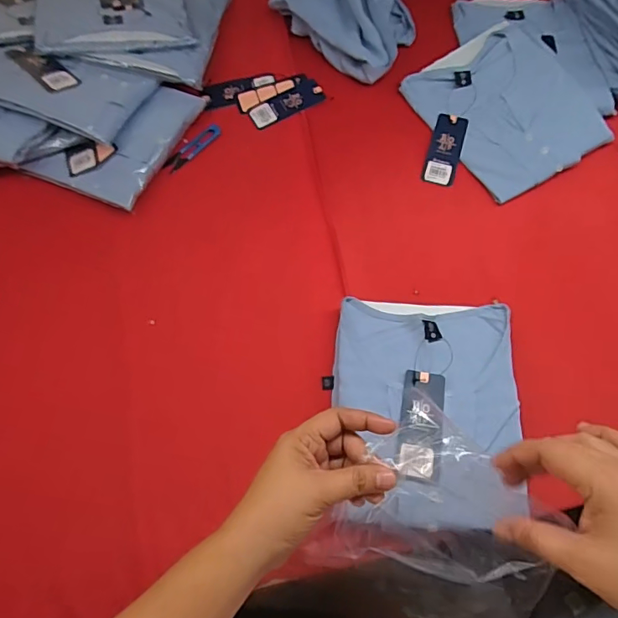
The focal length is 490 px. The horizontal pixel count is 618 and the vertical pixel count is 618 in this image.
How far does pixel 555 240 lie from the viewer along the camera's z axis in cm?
66.3

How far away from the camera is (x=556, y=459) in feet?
1.075

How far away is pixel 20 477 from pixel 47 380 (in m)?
0.112

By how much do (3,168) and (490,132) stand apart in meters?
0.708

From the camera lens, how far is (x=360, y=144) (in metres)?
0.730

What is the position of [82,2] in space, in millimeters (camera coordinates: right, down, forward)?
(-339, -459, 737)

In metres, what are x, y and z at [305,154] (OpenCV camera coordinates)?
(-0.005, -0.230, 0.724)

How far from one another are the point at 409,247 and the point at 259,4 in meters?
0.533

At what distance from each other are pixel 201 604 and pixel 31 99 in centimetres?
66.9

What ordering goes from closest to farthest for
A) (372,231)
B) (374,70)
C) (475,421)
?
1. (475,421)
2. (372,231)
3. (374,70)

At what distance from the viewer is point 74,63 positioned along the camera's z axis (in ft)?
2.328

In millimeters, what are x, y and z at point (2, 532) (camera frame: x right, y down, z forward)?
(-327, 238, 536)

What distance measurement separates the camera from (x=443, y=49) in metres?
0.786

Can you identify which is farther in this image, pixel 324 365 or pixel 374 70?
pixel 374 70

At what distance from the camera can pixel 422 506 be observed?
51.0 centimetres

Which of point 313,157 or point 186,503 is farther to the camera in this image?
point 313,157

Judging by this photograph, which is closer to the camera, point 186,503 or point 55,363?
point 186,503

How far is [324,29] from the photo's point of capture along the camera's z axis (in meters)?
0.762

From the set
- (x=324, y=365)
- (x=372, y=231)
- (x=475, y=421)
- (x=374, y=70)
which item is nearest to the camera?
(x=475, y=421)

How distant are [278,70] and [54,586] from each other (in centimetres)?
75.7

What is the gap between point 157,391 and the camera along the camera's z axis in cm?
60.9

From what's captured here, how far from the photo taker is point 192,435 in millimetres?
586

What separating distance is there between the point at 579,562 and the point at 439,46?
2.526 feet
